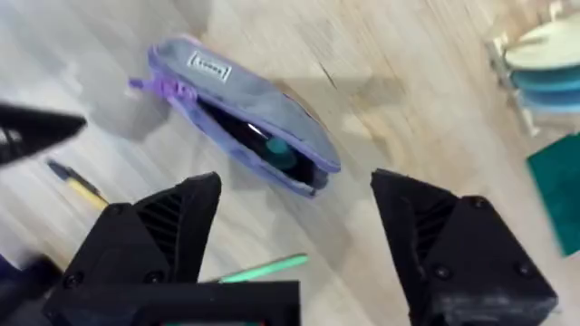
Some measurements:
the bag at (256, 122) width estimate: 8.3 centimeters
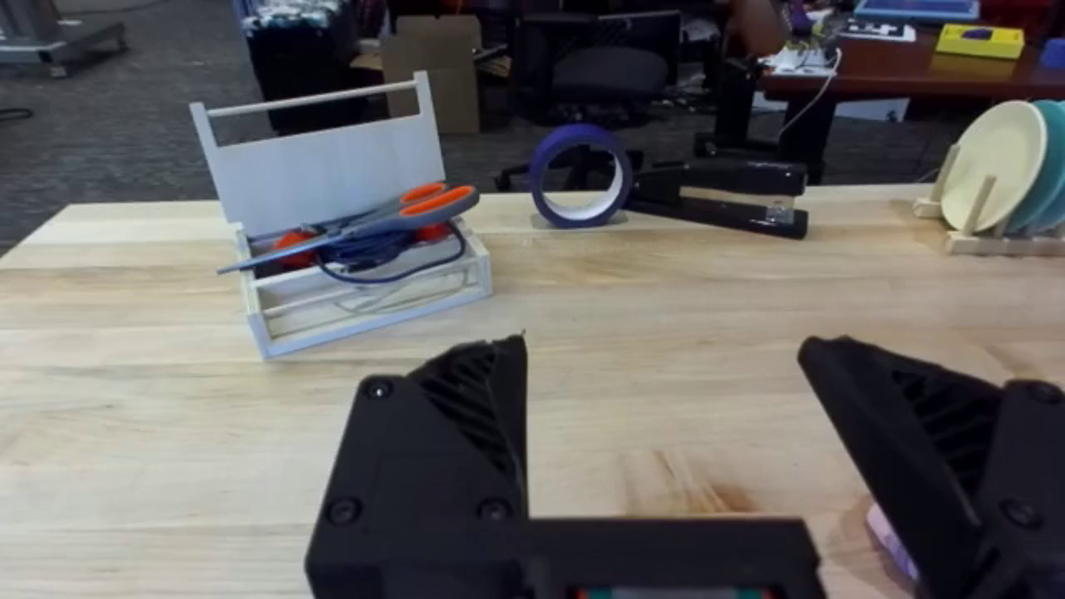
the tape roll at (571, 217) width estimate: 9.6 centimeters
